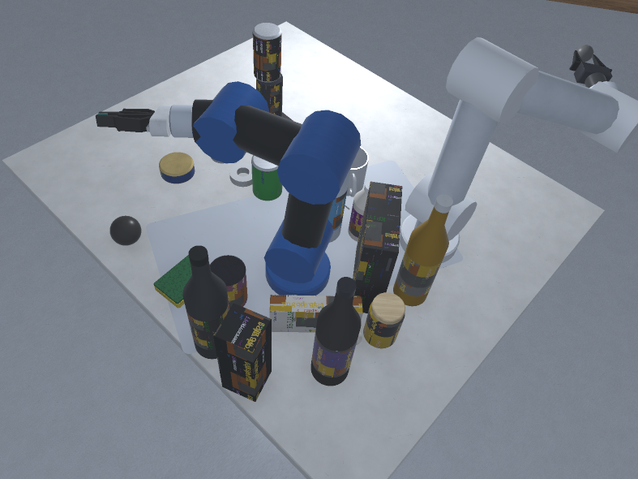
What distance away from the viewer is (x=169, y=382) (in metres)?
1.972

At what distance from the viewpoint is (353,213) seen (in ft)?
3.984

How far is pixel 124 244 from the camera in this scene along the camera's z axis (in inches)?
46.60

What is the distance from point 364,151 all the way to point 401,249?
10.36 inches

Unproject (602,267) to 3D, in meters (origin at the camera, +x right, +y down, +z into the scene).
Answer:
(1.300, 0.128, 2.450)

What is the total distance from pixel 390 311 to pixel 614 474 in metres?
1.424

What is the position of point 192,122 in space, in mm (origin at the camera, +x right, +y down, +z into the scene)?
(-237, -218, 1006)

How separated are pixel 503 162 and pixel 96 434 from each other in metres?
1.590

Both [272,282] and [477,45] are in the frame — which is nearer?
[477,45]

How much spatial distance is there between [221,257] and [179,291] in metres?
0.128

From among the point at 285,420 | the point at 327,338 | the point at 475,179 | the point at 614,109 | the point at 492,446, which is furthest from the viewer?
the point at 492,446

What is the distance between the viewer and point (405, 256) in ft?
3.532

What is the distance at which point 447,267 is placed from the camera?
48.73 inches

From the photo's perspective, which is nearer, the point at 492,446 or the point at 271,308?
the point at 271,308

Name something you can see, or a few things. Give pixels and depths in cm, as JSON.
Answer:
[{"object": "bottle", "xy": [336, 336], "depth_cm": 89.0}, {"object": "box", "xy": [378, 242], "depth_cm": 98.0}]

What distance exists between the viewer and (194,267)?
0.853 meters

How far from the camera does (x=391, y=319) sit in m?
1.011

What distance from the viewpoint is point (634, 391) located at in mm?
2082
